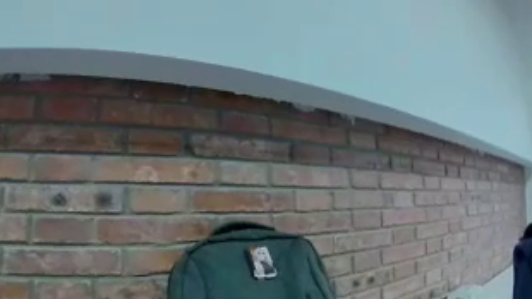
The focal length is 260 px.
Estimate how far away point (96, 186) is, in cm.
42.7
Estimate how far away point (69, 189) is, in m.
0.40
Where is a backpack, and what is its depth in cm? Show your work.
Pixel: (247, 267)
Edges: (170, 276), (321, 264)
Size in pixels = √((321 - 170)² + (276 - 264)²) = 151 px
Physical size ≈ 27.1 cm
Distance = focal length · physical size / size in pixels = 260 · 27.1 / 151 = 46.7 cm
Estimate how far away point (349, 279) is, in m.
0.66
